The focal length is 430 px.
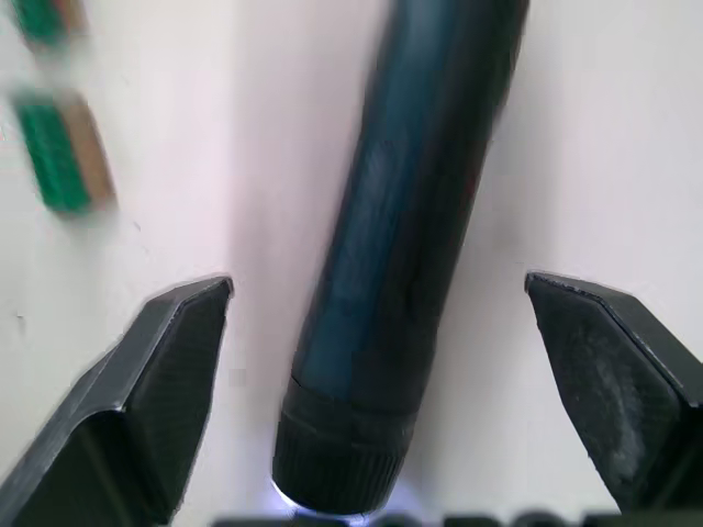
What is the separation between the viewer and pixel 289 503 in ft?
0.363

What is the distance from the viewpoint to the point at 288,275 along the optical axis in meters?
0.138

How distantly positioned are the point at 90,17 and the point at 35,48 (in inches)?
1.06

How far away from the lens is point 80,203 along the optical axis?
0.511 feet

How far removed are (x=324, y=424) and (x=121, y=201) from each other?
11.0 centimetres

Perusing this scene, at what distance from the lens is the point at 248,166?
0.143 meters

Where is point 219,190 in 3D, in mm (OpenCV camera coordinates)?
(-45, -24, 146)

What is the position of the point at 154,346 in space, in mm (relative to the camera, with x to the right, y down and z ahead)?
(-31, 13, 67)

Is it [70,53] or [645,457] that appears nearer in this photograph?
[645,457]

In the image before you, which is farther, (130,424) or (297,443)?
(297,443)

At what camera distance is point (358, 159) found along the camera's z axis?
0.107 meters

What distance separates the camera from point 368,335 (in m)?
0.104

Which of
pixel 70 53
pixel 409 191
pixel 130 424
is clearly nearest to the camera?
pixel 130 424

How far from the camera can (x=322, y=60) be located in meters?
0.133

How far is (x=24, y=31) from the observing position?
0.157 m

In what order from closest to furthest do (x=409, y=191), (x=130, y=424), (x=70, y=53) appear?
(x=130, y=424), (x=409, y=191), (x=70, y=53)

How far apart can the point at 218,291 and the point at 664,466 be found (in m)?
0.086

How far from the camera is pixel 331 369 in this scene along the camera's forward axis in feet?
0.348

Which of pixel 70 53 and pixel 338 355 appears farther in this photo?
pixel 70 53

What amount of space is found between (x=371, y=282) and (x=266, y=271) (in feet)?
0.163

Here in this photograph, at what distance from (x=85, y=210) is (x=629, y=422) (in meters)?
0.174

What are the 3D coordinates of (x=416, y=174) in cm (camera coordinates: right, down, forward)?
(1.5, -2.0, 10.0)

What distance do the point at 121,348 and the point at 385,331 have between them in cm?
5.8
